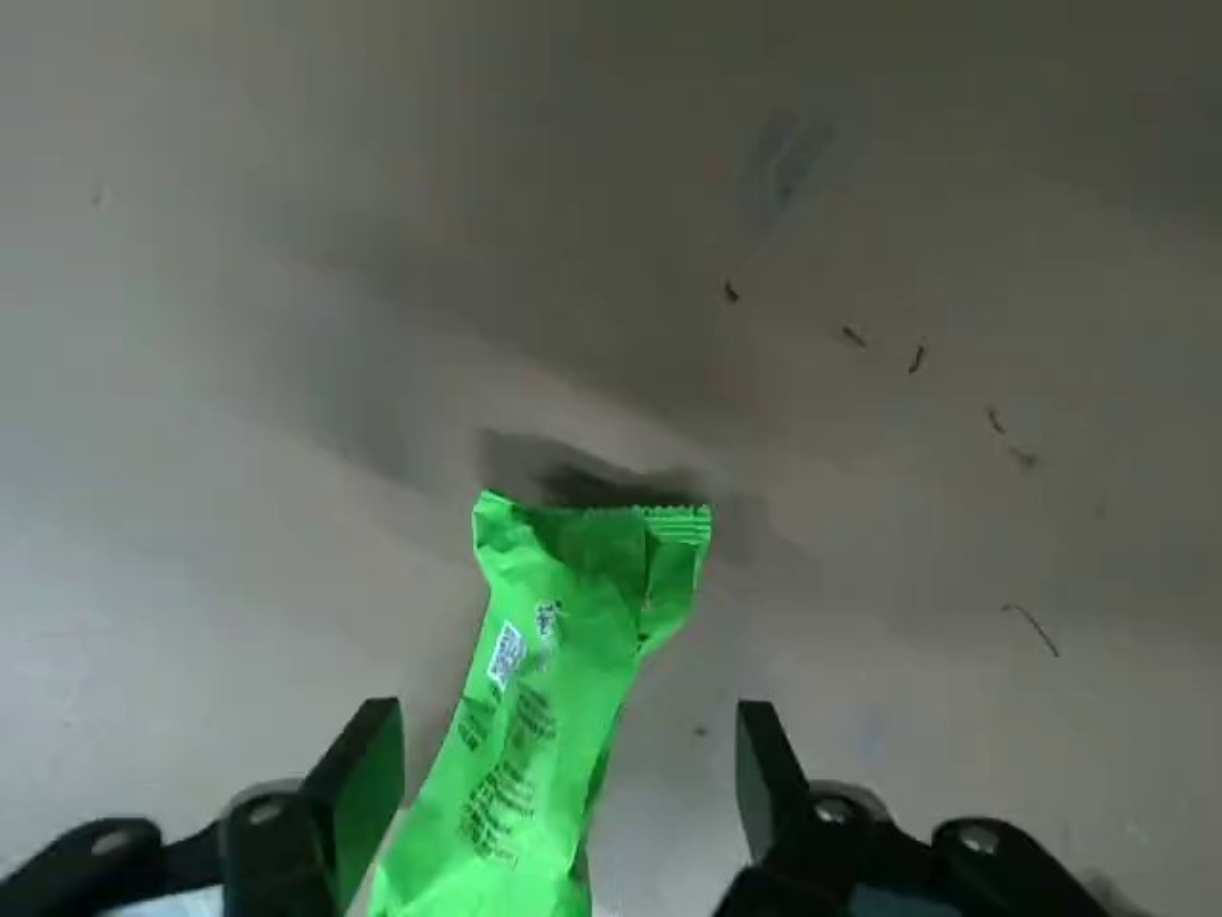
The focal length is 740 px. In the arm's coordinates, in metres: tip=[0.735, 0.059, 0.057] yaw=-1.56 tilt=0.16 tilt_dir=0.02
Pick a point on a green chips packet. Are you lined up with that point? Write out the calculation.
Green chips packet: at (592, 587)
Where the gripper would land: (574, 715)
Error right in the image ~ 0.004 m
Error up in the image ~ 0.026 m
Image right, in the arm's axes = (cos(yaw), sin(yaw)) = (cos(-1.56), sin(-1.56)) = (0.011, -1.000)
Image up, in the arm's axes = (-sin(yaw), cos(yaw)) = (1.000, 0.011)
Move = error right * image right + error up * image up = 0.004 * (0.011, -1.000) + 0.026 * (1.000, 0.011) = (0.026, -0.004) m
New position = tip + move = (0.735, 0.059) + (0.026, -0.004) = (0.761, 0.055) m
Length of the move = sqrt(0.026**2 + (-0.004)**2) = 0.026 m
Lined up (within 0.02 m)? 0.026 >= 0.02, so no
